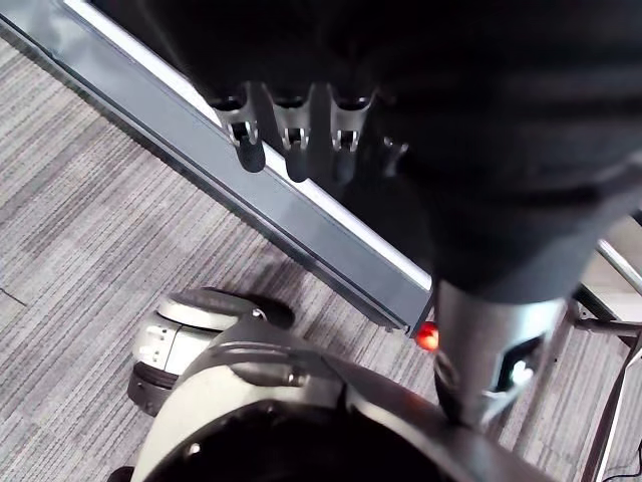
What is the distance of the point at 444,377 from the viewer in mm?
94

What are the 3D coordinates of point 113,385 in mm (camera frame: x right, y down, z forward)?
(-361, 225, 507)

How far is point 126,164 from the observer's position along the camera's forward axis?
1.848ft

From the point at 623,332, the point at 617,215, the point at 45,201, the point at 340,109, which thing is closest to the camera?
the point at 617,215

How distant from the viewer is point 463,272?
0.239 ft

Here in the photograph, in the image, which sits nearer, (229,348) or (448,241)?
(448,241)

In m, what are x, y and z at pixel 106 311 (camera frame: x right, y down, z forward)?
(-0.381, 0.105, 0.520)

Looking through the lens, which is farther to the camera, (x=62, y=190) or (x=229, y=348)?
(x=62, y=190)

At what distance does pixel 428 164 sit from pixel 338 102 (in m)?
0.08

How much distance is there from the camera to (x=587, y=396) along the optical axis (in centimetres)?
75.4

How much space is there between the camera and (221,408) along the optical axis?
11.8 cm

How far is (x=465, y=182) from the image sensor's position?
2.45 inches

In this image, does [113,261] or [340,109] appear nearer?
[340,109]

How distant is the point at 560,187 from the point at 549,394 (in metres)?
0.90

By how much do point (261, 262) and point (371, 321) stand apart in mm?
261

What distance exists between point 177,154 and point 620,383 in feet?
3.07

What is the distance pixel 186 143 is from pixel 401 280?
40.6cm

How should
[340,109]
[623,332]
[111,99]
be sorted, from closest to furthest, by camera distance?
[340,109]
[111,99]
[623,332]

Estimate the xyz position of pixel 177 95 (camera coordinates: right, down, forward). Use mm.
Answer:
(-231, -233, 459)

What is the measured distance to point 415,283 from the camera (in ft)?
1.71

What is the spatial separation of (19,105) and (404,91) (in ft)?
2.51

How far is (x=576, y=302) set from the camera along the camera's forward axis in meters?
0.80

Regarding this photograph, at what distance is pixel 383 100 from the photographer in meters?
0.07
